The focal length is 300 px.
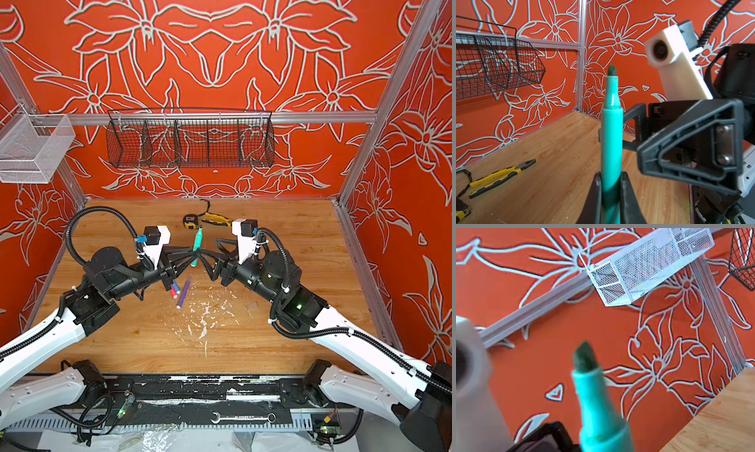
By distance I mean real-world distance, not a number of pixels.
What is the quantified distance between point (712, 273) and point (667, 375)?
29.5 centimetres

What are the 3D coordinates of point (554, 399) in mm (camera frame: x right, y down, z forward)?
(-106, 126, 715)

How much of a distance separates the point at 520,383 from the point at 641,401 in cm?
28.8

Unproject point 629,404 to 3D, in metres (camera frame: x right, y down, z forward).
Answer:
(0.065, 0.155, 0.774)

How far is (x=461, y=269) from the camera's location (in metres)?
0.662

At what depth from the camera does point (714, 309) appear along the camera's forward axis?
84.4 centimetres

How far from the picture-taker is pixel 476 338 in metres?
0.149

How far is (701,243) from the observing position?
2.150ft

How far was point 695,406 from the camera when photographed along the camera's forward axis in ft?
2.773

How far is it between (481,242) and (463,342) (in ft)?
1.897

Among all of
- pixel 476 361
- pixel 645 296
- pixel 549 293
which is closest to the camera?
pixel 476 361

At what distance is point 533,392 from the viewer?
701 mm

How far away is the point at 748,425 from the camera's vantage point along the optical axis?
0.620m

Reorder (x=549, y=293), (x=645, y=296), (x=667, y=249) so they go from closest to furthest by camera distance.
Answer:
(x=667, y=249) < (x=549, y=293) < (x=645, y=296)

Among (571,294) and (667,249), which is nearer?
(667,249)

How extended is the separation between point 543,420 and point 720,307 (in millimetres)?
544

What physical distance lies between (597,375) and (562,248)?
66.8cm

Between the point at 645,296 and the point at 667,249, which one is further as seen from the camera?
the point at 645,296

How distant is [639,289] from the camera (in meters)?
0.622

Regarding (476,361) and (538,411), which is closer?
(476,361)

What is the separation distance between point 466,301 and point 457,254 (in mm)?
80

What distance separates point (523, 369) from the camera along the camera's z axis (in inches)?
27.32

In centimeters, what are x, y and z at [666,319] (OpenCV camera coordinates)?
(16.7, -5.2, 81.1)
